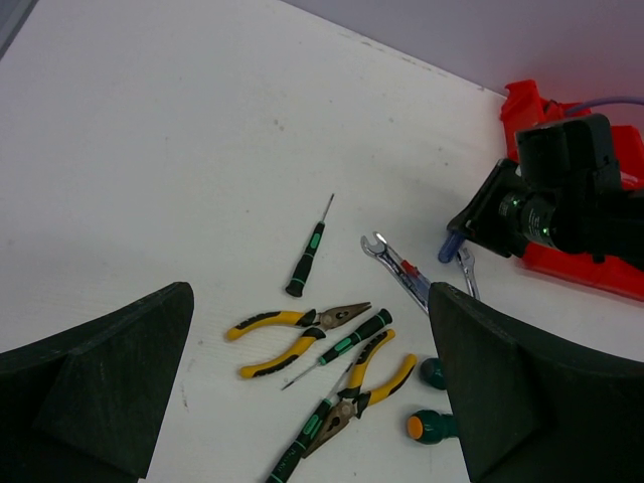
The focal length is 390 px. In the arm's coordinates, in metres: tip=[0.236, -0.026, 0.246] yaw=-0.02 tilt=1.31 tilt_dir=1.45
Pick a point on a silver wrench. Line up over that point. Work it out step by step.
Silver wrench: at (378, 251)
Going straight down, the gripper lands at: (222, 365)
Offset right in the picture ≈ 0.175 m
Offset up in the picture ≈ 0.143 m
Picture right, in the arm's axes = (cos(yaw), sin(yaw)) = (cos(-0.02), sin(-0.02)) = (1.000, -0.020)
Picture up, in the arm's axes = (-sin(yaw), cos(yaw)) = (0.020, 1.000)
Move = offset right · picture right + offset up · picture up = 0.175 · (1.000, -0.020) + 0.143 · (0.020, 1.000) = (0.178, 0.139) m
New position = tip + move = (0.236, -0.026) + (0.178, 0.139) = (0.414, 0.113) m
Length of the move = √(0.178² + 0.139²) = 0.226 m
Lined up to begin with (within 0.02 m)? 0.226 ≥ 0.02, so no
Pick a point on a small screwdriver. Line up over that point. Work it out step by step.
Small screwdriver: at (294, 289)
Going straight down, the gripper lands at: (222, 365)
Offset right in the picture ≈ 0.066 m
Offset up in the picture ≈ 0.079 m
Picture right, in the arm's axes = (cos(yaw), sin(yaw)) = (cos(-0.02), sin(-0.02)) = (1.000, -0.020)
Picture up, in the arm's axes = (-sin(yaw), cos(yaw)) = (0.020, 1.000)
Move = offset right · picture right + offset up · picture up = 0.066 · (1.000, -0.020) + 0.079 · (0.020, 1.000) = (0.068, 0.078) m
New position = tip + move = (0.236, -0.026) + (0.068, 0.078) = (0.304, 0.052) m
Length of the move = √(0.068² + 0.078²) = 0.103 m
Lined up to begin with (within 0.02 m)? 0.103 ≥ 0.02, so no
